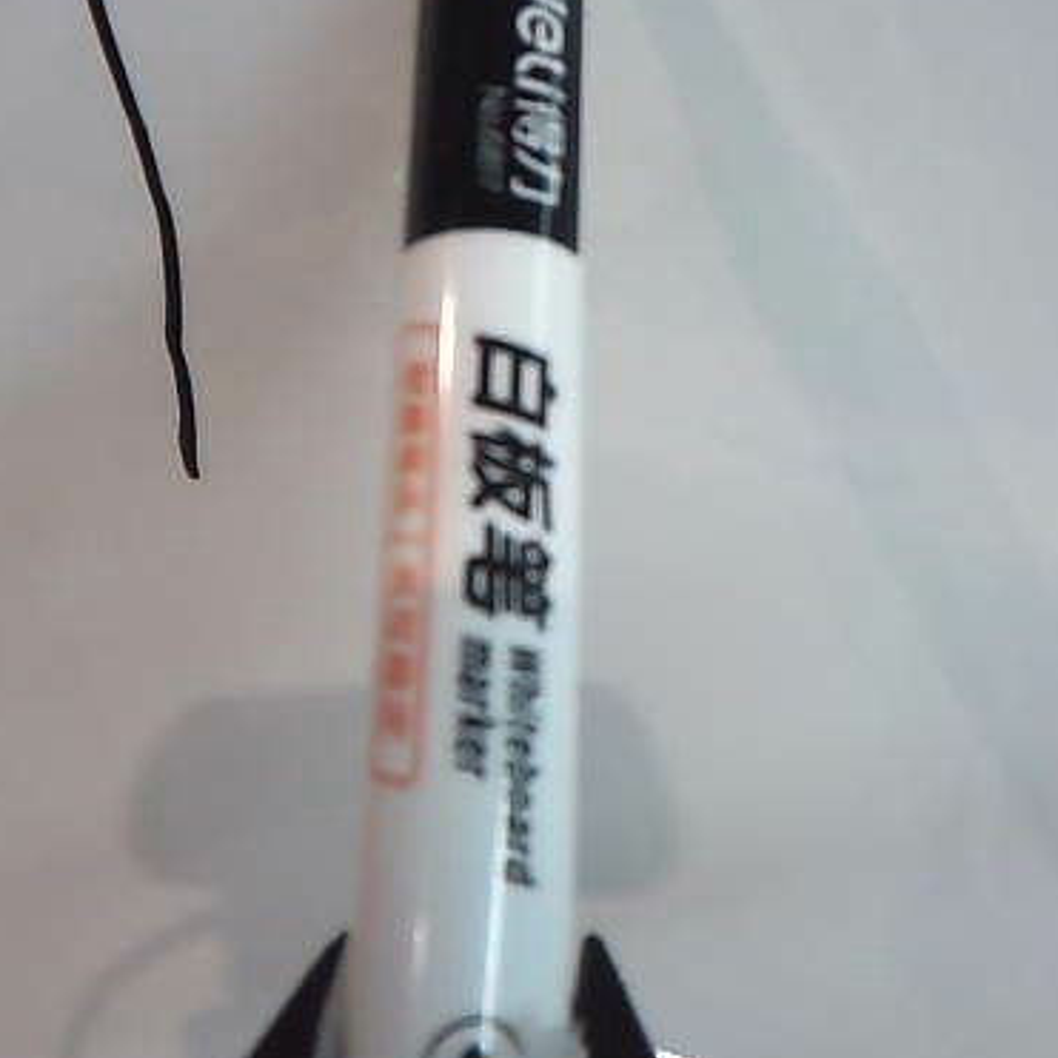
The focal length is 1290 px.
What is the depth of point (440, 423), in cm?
9.3
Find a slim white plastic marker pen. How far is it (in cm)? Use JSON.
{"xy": [466, 939], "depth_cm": 8.3}
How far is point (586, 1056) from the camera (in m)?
0.083
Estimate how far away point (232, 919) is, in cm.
22.7
